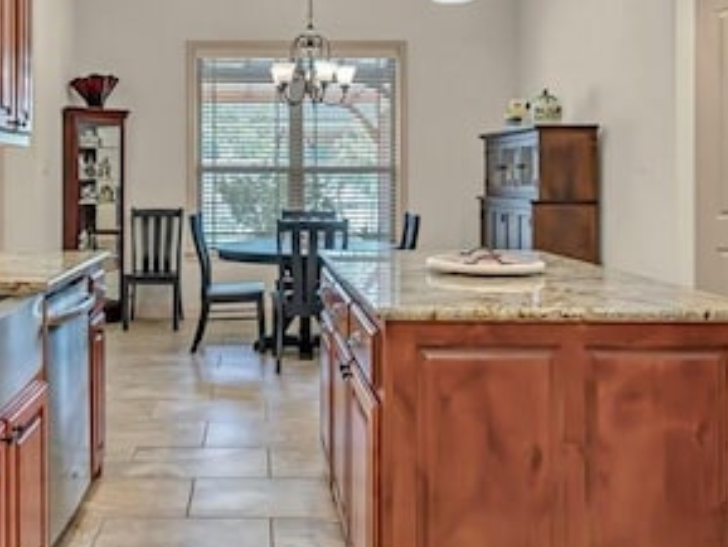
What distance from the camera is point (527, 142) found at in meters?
6.73

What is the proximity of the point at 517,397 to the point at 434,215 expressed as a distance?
20.6ft

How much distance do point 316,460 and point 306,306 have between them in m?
2.19

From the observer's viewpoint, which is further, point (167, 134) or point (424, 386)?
point (167, 134)

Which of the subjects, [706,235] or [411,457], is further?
[706,235]

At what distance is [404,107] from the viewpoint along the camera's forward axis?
8.37m

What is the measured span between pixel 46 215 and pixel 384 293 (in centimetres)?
522

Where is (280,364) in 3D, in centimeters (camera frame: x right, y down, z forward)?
(-53, 57, 628)

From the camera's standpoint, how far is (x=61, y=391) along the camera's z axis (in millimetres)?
2970

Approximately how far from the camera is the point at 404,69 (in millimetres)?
8359

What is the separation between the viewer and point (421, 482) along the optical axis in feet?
7.41

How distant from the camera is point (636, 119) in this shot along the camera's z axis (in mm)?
6087

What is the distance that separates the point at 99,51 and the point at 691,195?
4.87 meters

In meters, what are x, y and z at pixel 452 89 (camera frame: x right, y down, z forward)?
(0.72, -1.54, 8.44)

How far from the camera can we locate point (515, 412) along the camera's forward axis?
2.27 m

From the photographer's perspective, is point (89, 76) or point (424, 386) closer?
point (424, 386)

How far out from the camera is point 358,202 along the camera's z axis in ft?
27.9

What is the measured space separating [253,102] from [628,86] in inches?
130

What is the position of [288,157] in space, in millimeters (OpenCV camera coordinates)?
(-647, -981, 8373)

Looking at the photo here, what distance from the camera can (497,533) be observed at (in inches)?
89.7

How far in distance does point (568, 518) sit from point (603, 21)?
4.94 metres

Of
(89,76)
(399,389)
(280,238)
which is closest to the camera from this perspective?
(399,389)

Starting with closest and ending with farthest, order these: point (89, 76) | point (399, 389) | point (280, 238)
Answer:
1. point (399, 389)
2. point (280, 238)
3. point (89, 76)
